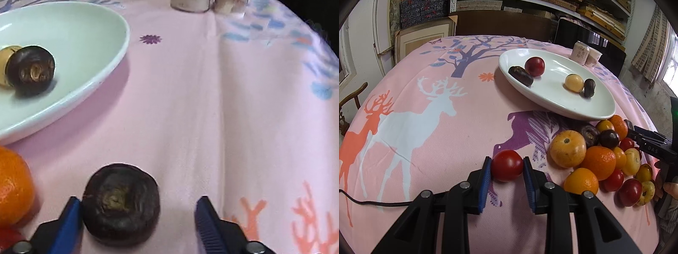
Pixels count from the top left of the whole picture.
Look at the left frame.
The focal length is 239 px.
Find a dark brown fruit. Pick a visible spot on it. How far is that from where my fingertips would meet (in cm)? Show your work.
Where the fingertips would meet: pixel (142, 206), depth ≈ 12.9 cm
Dark brown fruit: pixel (121, 204), depth ≈ 10.6 cm
Forward = object depth - fingertip depth = 10.6 - 12.9 = -2.3 cm
Right of the fingertips ≈ -1.0 cm
Down from the fingertips ≈ -0.8 cm
Straight-line distance = sqrt(forward^2 + right^2 + down^2) = sqrt((-2.3)^2 + (-1.0)^2 + (-0.8)^2) = 2.6 cm
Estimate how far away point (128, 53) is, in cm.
23.9
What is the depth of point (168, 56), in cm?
23.6
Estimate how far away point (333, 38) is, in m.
0.815
